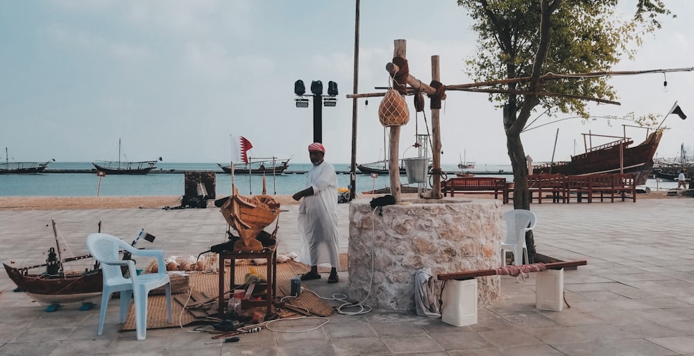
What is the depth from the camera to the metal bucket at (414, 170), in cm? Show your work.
Edge pixels: (416, 157), (416, 183)
Actual size parallel to the image plane: about 27.6 cm
Size in the image = 183 - 157 = 26 px
Focal length: about 490 px
Depth = focal length * actual size / size in the image = 490 * 27.6 / 26 = 520.2 cm
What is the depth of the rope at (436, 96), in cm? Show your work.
Edge pixels: (437, 80), (437, 108)
Actual size parallel to the image plane: about 33.0 cm
Size in the image = 108 - 80 = 28 px
Depth = focal length * actual size / size in the image = 490 * 33.0 / 28 = 577.5 cm
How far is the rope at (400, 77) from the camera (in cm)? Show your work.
Edge pixels: (400, 56), (401, 94)
Actual size parallel to the image plane: about 37.7 cm
Size in the image = sqrt((401 - 400)^2 + (94 - 56)^2) = 38 px
Depth = focal length * actual size / size in the image = 490 * 37.7 / 38 = 486.1 cm
